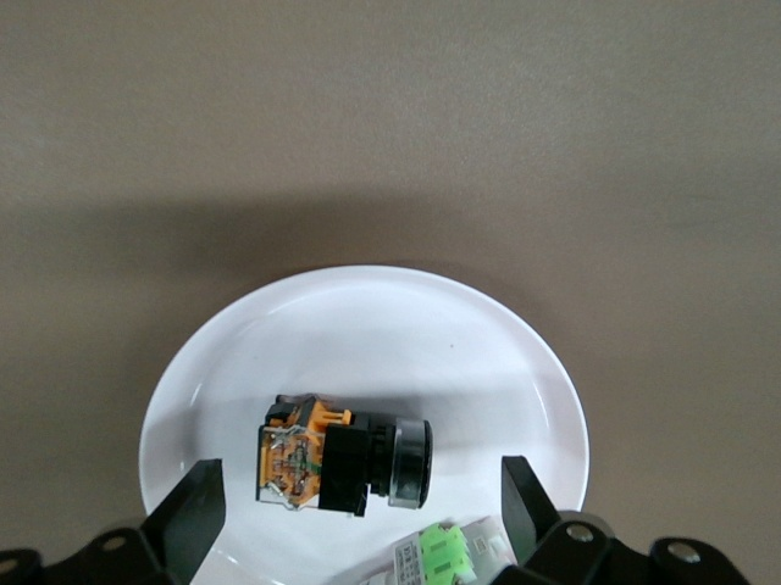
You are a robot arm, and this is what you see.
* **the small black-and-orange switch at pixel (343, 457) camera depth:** 18 centimetres
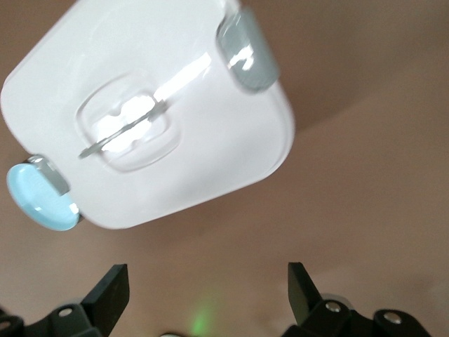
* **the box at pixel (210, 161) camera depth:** 30 centimetres
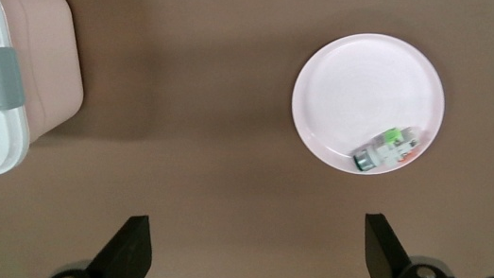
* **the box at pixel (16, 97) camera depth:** 38 centimetres
